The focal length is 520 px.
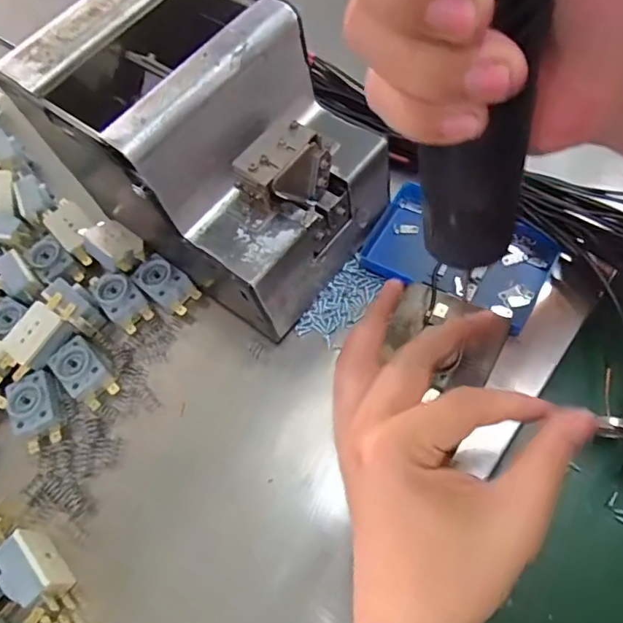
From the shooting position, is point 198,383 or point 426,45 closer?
point 426,45

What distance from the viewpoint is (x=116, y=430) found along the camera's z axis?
0.334 metres

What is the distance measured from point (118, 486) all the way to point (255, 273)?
0.533 ft

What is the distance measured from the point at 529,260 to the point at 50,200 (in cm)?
35.8

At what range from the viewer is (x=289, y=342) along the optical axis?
34.4 centimetres

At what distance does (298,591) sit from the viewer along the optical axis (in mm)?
282

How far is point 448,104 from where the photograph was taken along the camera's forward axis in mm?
136

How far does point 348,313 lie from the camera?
34.4cm

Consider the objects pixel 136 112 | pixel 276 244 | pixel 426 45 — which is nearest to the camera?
pixel 426 45

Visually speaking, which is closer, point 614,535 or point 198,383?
point 614,535

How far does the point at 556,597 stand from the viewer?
0.927 ft

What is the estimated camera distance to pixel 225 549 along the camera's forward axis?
0.301 metres

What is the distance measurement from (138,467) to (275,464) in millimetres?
87

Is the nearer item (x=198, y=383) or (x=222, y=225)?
(x=222, y=225)

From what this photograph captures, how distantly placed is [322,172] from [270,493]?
0.186 metres

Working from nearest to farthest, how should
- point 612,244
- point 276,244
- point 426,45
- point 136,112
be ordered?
1. point 426,45
2. point 136,112
3. point 276,244
4. point 612,244

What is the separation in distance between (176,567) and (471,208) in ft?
0.838

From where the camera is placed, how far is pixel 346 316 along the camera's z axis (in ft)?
1.127

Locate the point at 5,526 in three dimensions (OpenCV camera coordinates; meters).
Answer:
(-0.176, 0.124, 0.308)

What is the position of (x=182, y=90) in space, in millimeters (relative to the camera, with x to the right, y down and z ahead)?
(-63, -108, 252)

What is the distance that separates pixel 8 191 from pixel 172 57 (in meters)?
0.185

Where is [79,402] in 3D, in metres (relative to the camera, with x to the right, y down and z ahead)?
(-0.149, 0.058, 0.341)

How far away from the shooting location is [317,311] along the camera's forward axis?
0.348m
